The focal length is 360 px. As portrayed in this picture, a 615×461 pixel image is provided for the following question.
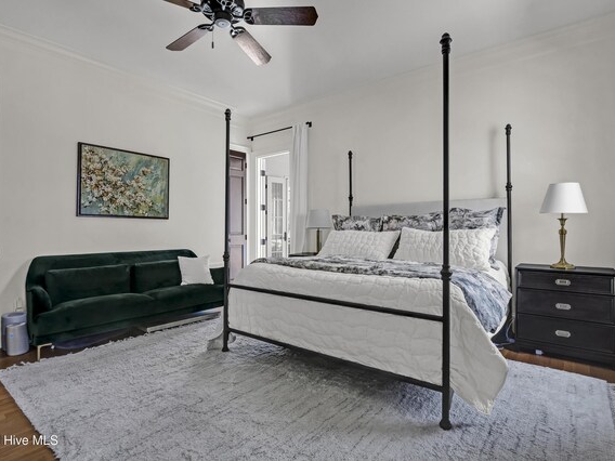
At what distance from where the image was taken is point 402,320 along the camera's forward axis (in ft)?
6.73

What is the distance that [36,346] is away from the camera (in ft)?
9.84

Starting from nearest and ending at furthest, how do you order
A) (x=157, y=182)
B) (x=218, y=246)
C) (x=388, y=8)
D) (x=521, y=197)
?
(x=388, y=8) → (x=521, y=197) → (x=157, y=182) → (x=218, y=246)

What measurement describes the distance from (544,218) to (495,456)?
2446 millimetres

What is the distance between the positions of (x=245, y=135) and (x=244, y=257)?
6.76 ft

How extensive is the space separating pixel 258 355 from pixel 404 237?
68.1 inches

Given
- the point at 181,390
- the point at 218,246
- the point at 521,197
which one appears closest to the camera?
the point at 181,390

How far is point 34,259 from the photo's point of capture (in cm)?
347

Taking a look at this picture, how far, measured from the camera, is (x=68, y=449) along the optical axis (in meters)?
1.71

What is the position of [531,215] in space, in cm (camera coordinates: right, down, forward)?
(214, -14, 342)

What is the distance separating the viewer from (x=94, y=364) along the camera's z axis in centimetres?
278

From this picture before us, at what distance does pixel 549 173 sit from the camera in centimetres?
334

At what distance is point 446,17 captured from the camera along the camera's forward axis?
10.1 feet

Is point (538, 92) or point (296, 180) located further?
point (296, 180)

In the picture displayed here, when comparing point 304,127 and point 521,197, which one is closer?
point 521,197

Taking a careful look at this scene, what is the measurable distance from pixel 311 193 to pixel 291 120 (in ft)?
3.98

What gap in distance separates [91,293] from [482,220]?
382 cm

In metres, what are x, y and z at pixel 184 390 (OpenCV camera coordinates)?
(-0.80, 1.04, 2.32)

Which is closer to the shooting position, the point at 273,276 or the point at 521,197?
the point at 273,276

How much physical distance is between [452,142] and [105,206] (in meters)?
3.95

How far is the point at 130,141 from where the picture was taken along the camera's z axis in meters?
4.33

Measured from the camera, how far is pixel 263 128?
19.4 ft

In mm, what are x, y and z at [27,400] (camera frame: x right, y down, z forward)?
(-1717, 1046, 2195)
